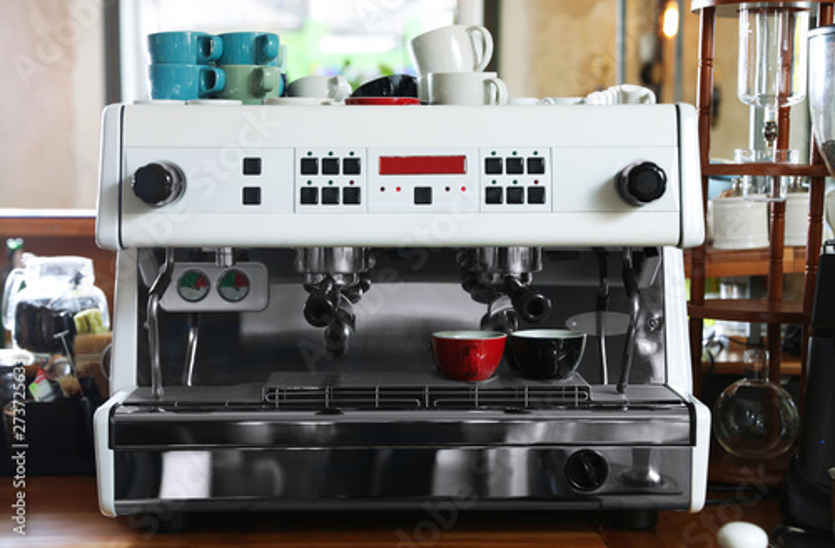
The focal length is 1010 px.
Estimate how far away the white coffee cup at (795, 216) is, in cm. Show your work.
Edge pixels: (797, 192), (796, 246)
Physical size ≈ 10.8 cm
Size in the image = √((797 - 796)² + (246 - 192)²) = 54 px
Depth = focal length × physical size / size in the image = 1010 × 10.8 / 54 = 202.0 cm
